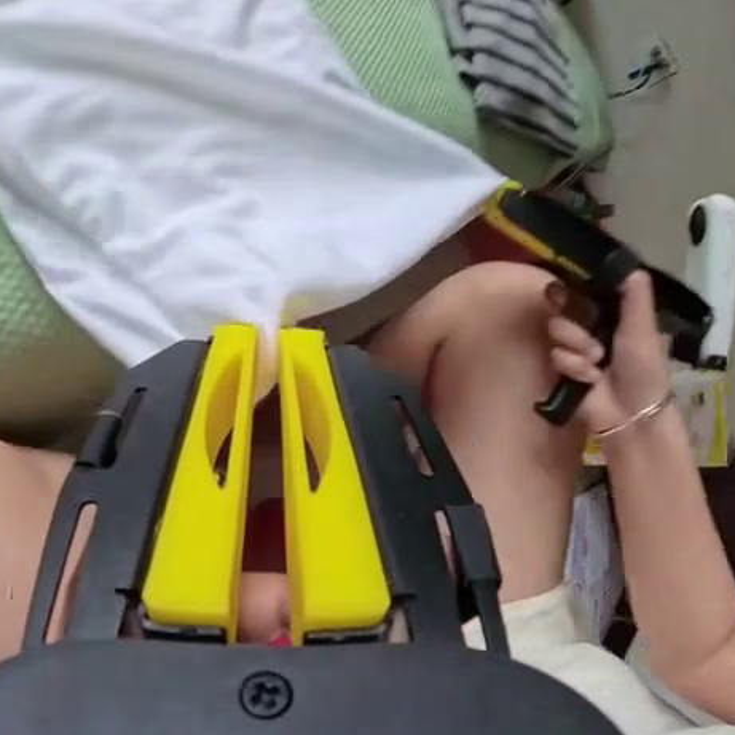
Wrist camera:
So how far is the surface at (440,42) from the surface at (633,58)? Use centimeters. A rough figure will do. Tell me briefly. Around 83 cm.
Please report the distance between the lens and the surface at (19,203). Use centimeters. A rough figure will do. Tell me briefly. Roughly 18 cm from the viewpoint.
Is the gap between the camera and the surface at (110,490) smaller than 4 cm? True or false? False
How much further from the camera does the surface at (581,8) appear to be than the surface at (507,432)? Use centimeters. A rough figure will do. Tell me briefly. Approximately 48 cm.
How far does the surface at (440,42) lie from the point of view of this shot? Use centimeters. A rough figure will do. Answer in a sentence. It's roughly 42 cm from the lens.
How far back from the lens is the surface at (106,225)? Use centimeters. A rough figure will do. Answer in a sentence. I'd say 20 cm.
